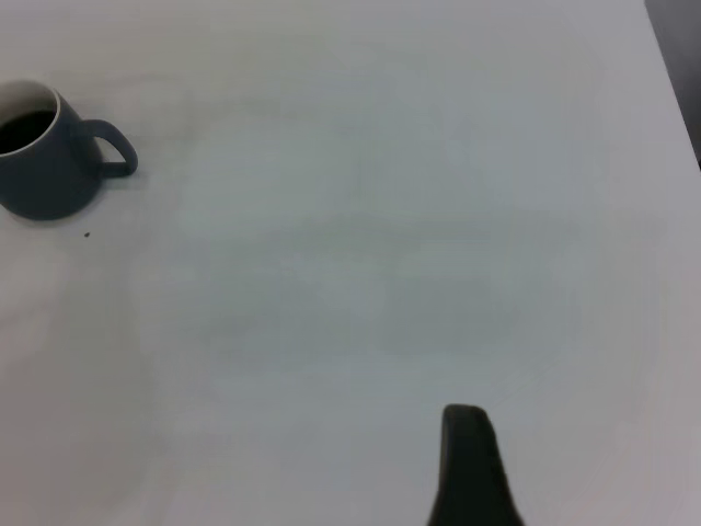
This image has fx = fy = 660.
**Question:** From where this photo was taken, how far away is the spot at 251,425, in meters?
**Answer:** Maybe 0.477 meters.

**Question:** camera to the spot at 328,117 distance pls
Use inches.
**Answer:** Roughly 24.1 inches from the viewpoint.

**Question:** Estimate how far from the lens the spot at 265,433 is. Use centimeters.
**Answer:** Somewhere near 47.4 centimeters.

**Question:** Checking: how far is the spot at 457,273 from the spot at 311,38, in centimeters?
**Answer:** About 29.1 centimeters, straight-line.

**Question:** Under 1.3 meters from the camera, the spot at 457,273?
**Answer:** yes

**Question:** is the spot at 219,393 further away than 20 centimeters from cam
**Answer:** yes

